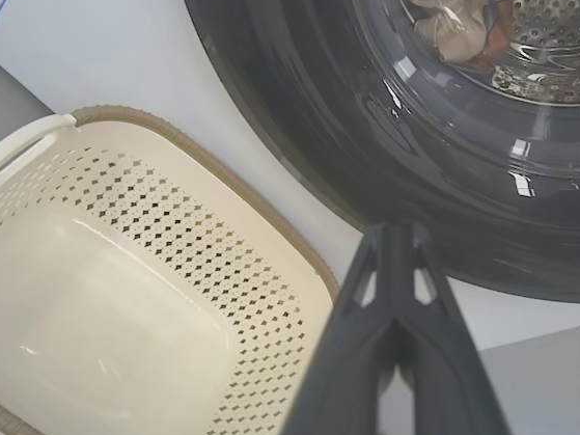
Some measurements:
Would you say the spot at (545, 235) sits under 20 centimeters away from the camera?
nope
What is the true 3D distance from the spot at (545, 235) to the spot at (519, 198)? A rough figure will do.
roughly 3 centimeters
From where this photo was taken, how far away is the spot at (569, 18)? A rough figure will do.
It's roughly 31 centimeters from the lens.
